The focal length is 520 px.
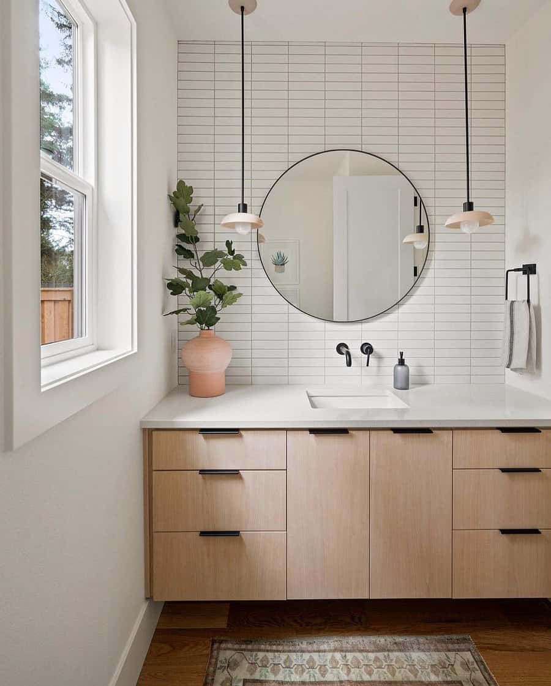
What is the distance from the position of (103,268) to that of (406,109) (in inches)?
70.2

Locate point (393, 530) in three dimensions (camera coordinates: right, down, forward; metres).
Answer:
(0.45, 0.71, 1.97)

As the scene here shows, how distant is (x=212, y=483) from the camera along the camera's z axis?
1962mm

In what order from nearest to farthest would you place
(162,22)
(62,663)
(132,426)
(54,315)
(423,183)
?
(62,663)
(54,315)
(132,426)
(162,22)
(423,183)

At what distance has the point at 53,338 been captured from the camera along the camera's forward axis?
1407mm

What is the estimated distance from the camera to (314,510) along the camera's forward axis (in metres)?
1.97

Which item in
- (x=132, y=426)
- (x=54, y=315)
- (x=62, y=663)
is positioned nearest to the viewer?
(x=62, y=663)

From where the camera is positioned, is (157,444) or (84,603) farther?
(157,444)

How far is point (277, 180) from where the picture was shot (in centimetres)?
262

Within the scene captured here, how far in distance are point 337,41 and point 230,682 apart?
2.81 m

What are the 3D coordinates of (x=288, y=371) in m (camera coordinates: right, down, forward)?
(0.07, 0.14, 2.68)

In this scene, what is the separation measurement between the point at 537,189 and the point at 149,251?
1.71 meters

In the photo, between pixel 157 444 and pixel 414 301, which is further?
pixel 414 301

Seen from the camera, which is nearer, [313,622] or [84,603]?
[84,603]

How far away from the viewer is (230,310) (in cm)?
266

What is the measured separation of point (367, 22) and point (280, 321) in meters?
1.45

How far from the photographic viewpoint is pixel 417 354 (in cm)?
268

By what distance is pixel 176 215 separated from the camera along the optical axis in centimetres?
253

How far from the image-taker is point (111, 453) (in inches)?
61.3

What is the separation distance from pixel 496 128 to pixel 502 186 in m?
0.29

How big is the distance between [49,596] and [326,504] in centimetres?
110

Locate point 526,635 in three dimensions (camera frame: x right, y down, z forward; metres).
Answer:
(0.97, 1.13, 2.02)

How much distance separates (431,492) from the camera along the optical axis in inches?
77.6
